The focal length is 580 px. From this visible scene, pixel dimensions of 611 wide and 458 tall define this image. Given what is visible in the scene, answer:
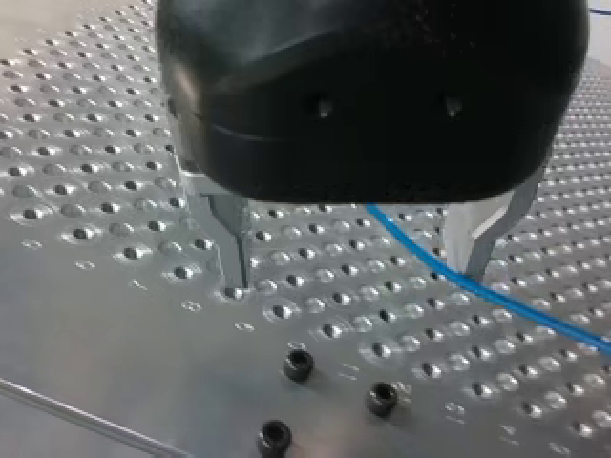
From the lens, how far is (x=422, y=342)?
0.738 ft

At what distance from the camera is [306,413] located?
0.182 m

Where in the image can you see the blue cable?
[568,331]

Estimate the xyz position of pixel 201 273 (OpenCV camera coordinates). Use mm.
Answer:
(-39, 17, 219)

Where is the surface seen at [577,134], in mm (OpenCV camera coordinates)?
(226, -78, 485)

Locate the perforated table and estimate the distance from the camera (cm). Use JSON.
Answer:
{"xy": [41, 144], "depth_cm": 25.5}

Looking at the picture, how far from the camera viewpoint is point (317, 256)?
249 millimetres

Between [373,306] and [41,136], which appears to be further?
[41,136]

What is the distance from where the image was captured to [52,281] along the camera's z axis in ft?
0.639

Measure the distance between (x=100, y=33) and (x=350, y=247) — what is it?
0.223 metres

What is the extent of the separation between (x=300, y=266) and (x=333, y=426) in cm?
7.6

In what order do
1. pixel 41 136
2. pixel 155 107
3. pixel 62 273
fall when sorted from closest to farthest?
pixel 62 273 < pixel 41 136 < pixel 155 107

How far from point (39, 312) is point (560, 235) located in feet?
0.898

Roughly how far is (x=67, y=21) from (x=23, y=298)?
24.3 centimetres

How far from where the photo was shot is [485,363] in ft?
0.743

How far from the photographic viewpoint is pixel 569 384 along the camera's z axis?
231mm

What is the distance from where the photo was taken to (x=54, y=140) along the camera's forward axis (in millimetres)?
260

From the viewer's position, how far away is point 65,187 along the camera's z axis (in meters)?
0.237

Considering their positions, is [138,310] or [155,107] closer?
[138,310]
